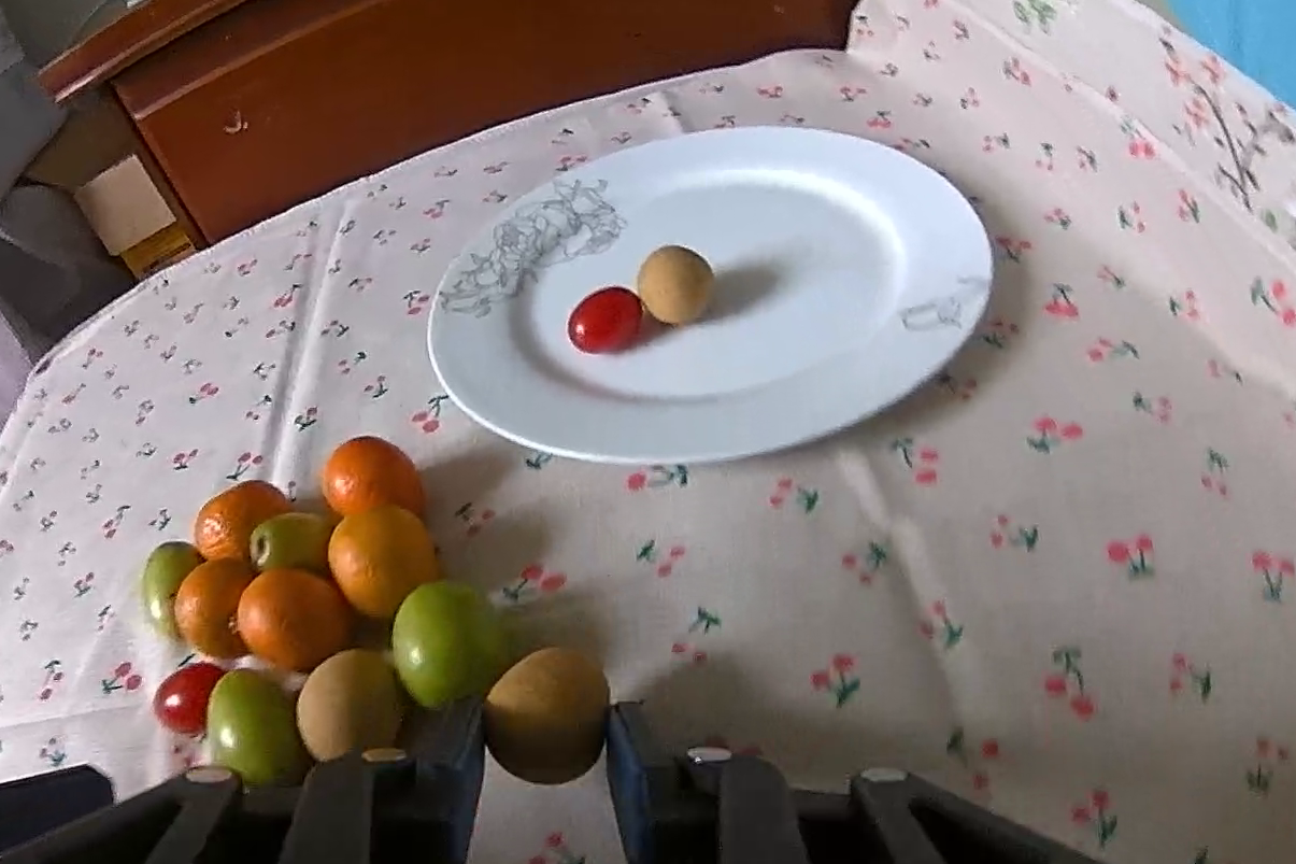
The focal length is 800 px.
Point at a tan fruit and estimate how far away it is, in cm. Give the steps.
Position in the image: (549, 716)
Opposite edges: (545, 648), (545, 783)
Size in pixels = 783 - 648 = 135 px
Physical size ≈ 2.5 cm
Depth = focal length · physical size / size in pixels = 800 · 2.5 / 135 = 14.8 cm
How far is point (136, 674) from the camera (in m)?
0.252
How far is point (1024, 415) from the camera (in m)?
0.199
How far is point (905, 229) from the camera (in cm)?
25.5
